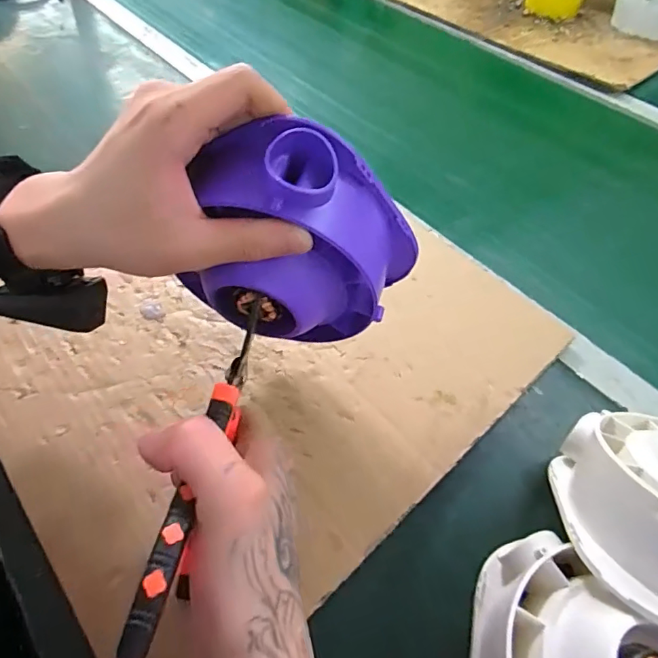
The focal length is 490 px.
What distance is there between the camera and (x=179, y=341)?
38.6cm

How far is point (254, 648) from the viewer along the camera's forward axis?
0.190 metres

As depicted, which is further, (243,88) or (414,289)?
(414,289)

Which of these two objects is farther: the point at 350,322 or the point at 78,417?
the point at 78,417

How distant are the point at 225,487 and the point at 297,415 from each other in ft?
0.545

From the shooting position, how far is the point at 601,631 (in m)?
0.244

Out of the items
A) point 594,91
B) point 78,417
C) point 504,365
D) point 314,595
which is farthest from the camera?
point 594,91

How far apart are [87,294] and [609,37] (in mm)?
950

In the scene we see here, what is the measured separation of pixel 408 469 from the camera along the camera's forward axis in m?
0.337

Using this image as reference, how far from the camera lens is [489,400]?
1.215ft

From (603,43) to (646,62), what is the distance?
0.090m

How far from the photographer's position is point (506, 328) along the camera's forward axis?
0.416 m

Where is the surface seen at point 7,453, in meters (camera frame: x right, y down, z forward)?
(-0.215, 0.083, 0.323)

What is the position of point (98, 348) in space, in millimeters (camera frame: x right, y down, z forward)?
(-181, 15, 375)

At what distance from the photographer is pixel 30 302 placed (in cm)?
28.9

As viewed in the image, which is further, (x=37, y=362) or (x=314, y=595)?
(x=37, y=362)

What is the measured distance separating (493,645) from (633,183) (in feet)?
1.809

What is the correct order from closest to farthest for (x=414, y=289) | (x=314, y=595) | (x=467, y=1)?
(x=314, y=595) → (x=414, y=289) → (x=467, y=1)

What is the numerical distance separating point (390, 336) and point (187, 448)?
23.7 cm

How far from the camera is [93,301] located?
0.965 ft

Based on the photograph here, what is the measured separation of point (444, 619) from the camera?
29.8 cm

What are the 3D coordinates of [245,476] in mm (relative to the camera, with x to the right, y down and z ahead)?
(-33, 57, 194)

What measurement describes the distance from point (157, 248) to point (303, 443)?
175 millimetres
